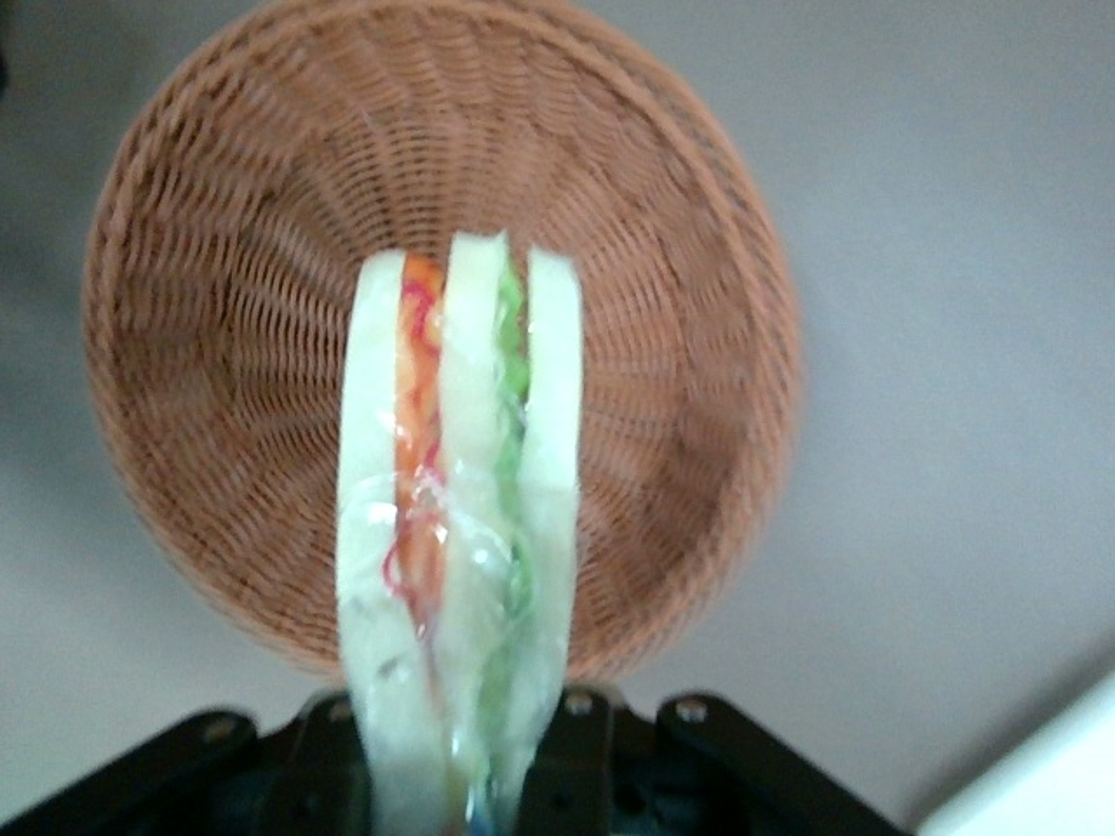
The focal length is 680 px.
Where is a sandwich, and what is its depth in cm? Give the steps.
Location: (455, 540)
Edge pixels: (337, 531), (575, 538)
Size in pixels = √((575 - 337)² + (538 - 531)²) = 238 px
Physical size ≈ 3.7 cm
Depth = focal length · physical size / size in pixels = 680 · 3.7 / 238 = 10.6 cm
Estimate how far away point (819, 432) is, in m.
0.314
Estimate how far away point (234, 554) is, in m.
0.301
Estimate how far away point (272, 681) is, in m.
0.382
